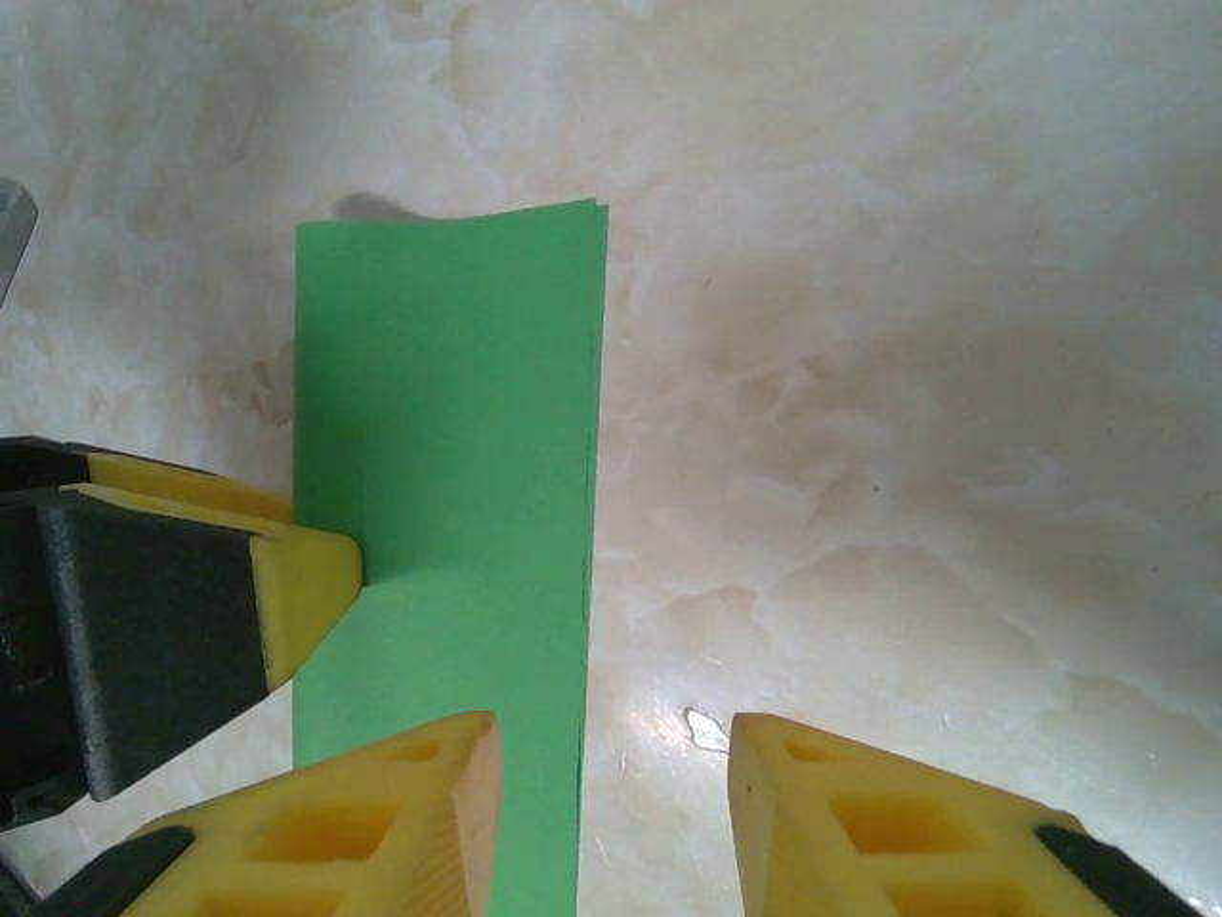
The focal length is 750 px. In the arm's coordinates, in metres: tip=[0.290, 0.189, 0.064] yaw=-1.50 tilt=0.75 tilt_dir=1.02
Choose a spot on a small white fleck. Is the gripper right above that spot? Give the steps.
Small white fleck: at (703, 726)
Going straight down, the gripper lands at: (795, 650)
Error right in the image ~ -0.019 m
Error up in the image ~ -0.019 m
Image right, in the arm's axes = (cos(yaw), sin(yaw)) = (cos(-1.50), sin(-1.50)) = (0.071, -0.997)
Image up, in the arm's axes = (-sin(yaw), cos(yaw)) = (0.997, 0.071)
Move = error right * image right + error up * image up = -0.019 * (0.071, -0.997) + (-0.019) * (0.997, 0.071) = (-0.020, 0.018) m
Target = tip + move = (0.290, 0.189) + (-0.020, 0.018) = (0.270, 0.207) m
Length of the move = sqrt((-0.020)**2 + 0.018**2) = 0.027 m
Lined up (within 0.02 m)? 0.027 >= 0.02, so no
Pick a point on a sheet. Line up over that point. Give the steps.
Sheet: at (459, 421)
Going straight down, the gripper lands at: (795, 650)
Error right in the image ~ -0.086 m
Error up in the image ~ 0.042 m
Image right, in the arm's axes = (cos(yaw), sin(yaw)) = (cos(-1.50), sin(-1.50)) = (0.071, -0.997)
Image up, in the arm's axes = (-sin(yaw), cos(yaw)) = (0.997, 0.071)
Move = error right * image right + error up * image up = -0.086 * (0.071, -0.997) + 0.042 * (0.997, 0.071) = (0.036, 0.089) m
Target = tip + move = (0.290, 0.189) + (0.036, 0.089) = (0.326, 0.278) m
Length of the move = sqrt(0.036**2 + 0.089**2) = 0.096 m
Lined up before moving (within 0.02 m)? 0.096 >= 0.02, so no
